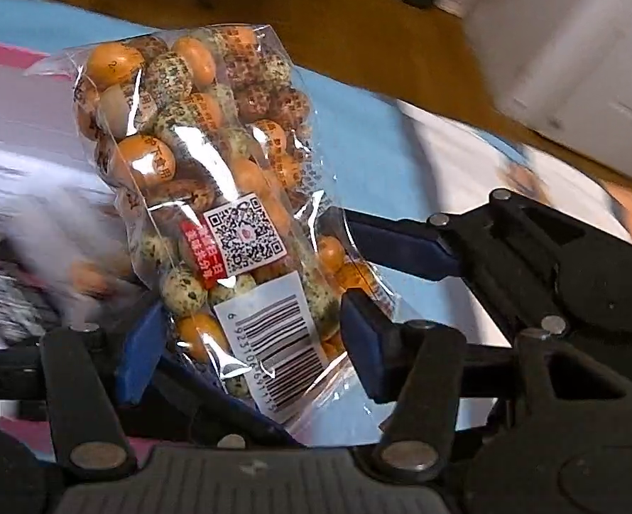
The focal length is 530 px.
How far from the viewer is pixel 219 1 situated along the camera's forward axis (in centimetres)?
122.3

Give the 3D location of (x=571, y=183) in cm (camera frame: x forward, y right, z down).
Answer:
(64.9, 34.4, -8.7)

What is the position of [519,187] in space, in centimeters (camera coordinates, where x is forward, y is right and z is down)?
(59.5, 24.2, -7.5)

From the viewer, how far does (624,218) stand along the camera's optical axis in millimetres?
652

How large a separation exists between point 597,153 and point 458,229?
1717mm

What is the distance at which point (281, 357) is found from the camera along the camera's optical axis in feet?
0.510

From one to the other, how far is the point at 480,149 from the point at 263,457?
59.1 centimetres

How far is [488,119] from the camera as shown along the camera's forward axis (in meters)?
1.468

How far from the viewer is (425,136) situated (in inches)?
22.02

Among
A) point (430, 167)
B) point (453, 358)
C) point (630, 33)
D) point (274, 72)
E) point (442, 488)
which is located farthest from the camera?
point (630, 33)

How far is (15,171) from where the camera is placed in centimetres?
33.2

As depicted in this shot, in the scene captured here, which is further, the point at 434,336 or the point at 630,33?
the point at 630,33

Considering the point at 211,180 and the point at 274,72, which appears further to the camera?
the point at 274,72

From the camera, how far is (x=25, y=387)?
3.39 inches

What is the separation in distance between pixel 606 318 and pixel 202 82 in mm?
147

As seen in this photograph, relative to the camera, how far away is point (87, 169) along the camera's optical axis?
1.155 feet

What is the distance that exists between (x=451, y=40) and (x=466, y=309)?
1407 mm

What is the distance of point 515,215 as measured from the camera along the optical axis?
0.185 m

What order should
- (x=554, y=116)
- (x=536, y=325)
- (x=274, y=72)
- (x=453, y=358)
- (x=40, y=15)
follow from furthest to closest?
(x=554, y=116) > (x=40, y=15) > (x=274, y=72) > (x=536, y=325) > (x=453, y=358)

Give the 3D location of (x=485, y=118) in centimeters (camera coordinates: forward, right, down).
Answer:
(146.0, 50.1, -38.7)

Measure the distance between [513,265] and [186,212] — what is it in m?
0.105

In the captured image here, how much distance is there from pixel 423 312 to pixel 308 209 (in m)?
0.284
